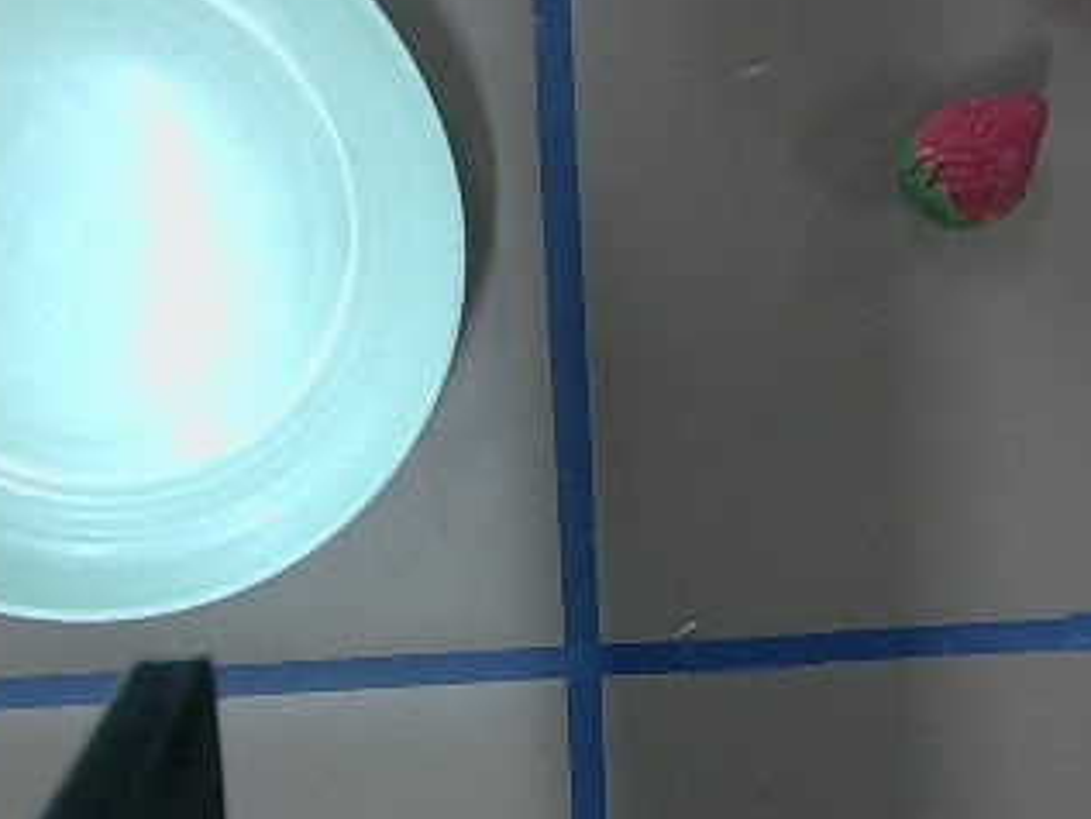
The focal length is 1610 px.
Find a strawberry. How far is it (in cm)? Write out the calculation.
Location: (965, 180)
Edge pixels: (954, 224), (989, 94)
Span in pixels = sqrt((989 - 954)^2 + (224 - 94)^2) = 135 px
True span: about 3.3 cm
Depth = focal length * true span / span in pixels = 1610 * 3.3 / 135 = 39.4 cm
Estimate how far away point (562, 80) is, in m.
0.415
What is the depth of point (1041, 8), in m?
0.412
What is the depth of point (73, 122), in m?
0.409
